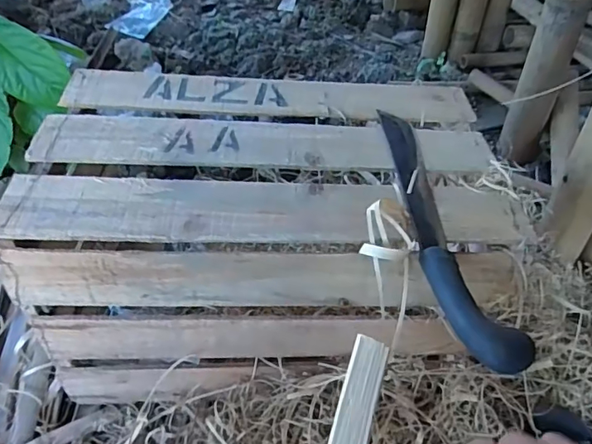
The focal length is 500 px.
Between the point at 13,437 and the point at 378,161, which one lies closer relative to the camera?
the point at 378,161

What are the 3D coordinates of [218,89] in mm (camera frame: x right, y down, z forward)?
(-112, -194, 736)

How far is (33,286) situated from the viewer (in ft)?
1.84

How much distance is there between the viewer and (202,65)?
149.2cm

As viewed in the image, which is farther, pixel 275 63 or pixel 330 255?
pixel 275 63

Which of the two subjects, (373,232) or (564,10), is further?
(564,10)

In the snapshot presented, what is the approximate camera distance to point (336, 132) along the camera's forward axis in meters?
0.67

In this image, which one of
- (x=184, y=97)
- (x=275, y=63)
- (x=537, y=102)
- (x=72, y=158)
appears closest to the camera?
(x=72, y=158)

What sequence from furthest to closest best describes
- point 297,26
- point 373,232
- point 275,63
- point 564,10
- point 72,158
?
point 297,26, point 275,63, point 564,10, point 72,158, point 373,232

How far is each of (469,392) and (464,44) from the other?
3.900ft

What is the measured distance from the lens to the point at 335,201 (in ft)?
1.88

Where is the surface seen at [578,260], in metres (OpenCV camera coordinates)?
(0.512, 0.070, 0.904)

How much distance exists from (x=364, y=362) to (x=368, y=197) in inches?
14.33

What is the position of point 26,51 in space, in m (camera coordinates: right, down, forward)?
(-0.481, -0.304, 0.904)

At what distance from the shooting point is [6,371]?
78.4 centimetres

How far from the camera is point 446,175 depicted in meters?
0.62

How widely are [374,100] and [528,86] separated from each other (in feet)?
1.99

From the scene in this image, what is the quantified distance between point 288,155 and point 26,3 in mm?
1417

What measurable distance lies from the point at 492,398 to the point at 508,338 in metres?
0.26

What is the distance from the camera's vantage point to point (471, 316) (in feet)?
1.50

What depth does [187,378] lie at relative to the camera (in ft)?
2.37

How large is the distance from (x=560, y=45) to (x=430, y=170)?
2.206 feet

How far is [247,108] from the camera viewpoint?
0.71 metres
